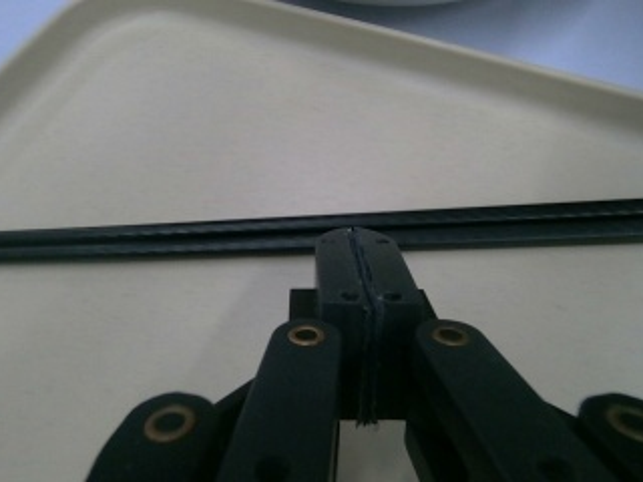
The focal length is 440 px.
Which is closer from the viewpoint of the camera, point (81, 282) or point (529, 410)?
point (529, 410)

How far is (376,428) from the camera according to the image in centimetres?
9.1

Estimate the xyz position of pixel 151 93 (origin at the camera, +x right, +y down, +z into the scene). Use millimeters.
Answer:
(-57, -50, 144)

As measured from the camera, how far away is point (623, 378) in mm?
102

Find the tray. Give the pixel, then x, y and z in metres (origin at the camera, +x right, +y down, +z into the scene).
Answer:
(81, 121), at (-0.079, -0.039, 0.139)

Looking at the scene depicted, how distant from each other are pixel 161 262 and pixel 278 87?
6.9 cm

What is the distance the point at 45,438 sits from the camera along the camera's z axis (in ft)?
0.323

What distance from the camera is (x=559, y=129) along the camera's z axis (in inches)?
5.22

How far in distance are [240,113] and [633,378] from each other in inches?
5.02

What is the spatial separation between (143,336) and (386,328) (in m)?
0.071

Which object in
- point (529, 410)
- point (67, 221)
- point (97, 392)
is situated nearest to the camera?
point (529, 410)

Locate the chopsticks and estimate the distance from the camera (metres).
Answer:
[181, 237], 0.117 metres

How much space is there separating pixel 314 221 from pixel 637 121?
100 mm

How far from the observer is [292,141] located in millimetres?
133

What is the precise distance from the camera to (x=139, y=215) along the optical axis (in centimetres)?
12.3

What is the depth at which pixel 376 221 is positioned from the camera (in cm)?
10.9

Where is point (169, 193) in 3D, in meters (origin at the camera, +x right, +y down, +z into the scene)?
(-0.045, -0.014, 0.126)

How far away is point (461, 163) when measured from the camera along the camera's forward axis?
12.8cm

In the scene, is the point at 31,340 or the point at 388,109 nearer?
the point at 31,340
